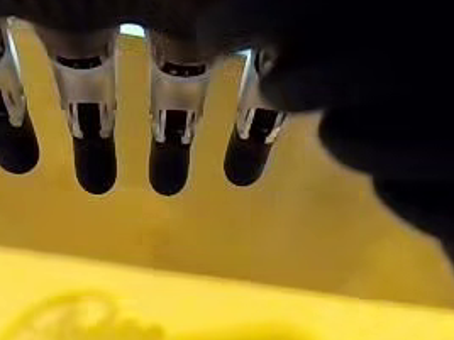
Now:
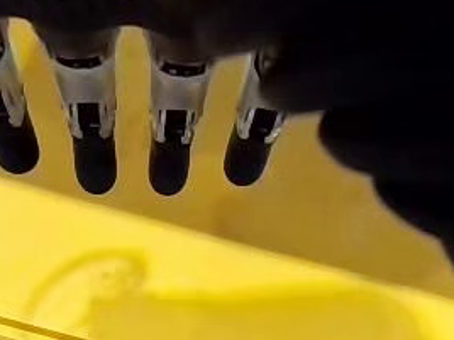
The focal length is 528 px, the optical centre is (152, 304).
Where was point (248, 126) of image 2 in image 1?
on the gripper
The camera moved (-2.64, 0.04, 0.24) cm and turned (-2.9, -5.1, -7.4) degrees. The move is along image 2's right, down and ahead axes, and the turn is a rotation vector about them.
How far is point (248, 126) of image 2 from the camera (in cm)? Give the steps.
Match in image 1: it moves with the camera, so can't triangulate
Depth by eye ≈ 15.3 cm
